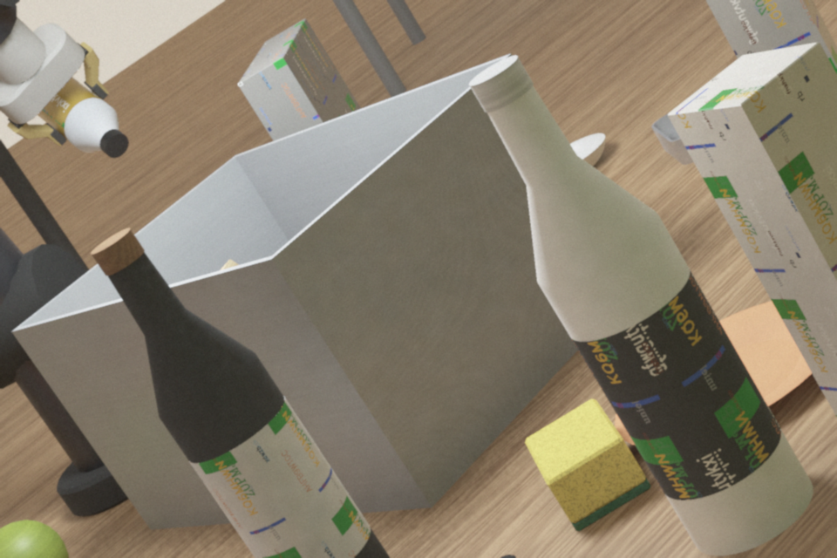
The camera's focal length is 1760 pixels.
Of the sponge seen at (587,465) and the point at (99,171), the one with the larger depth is the point at (99,171).
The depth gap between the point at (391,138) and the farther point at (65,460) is 1.4 ft.
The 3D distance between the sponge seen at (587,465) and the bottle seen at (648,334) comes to 0.6 ft.
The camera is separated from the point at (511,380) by 4.4 ft.
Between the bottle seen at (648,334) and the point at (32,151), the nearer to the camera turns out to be the bottle seen at (648,334).
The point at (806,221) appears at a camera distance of 3.1 ft.
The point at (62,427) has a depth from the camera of 5.6 ft.
